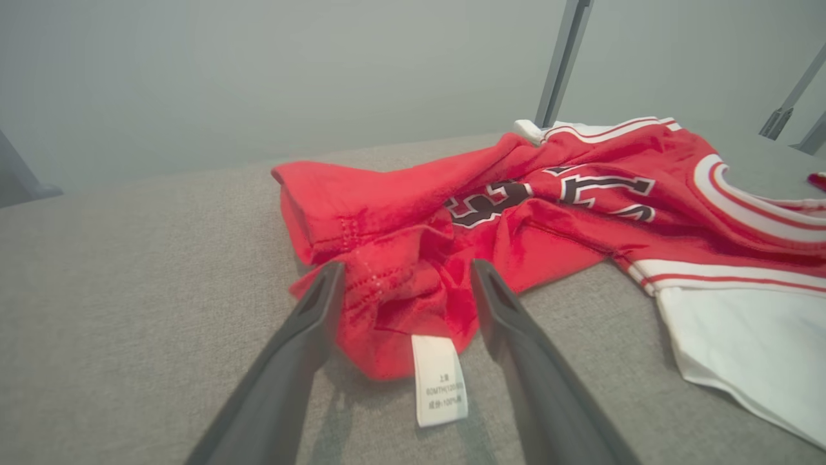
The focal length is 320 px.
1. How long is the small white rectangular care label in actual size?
close to 31 mm
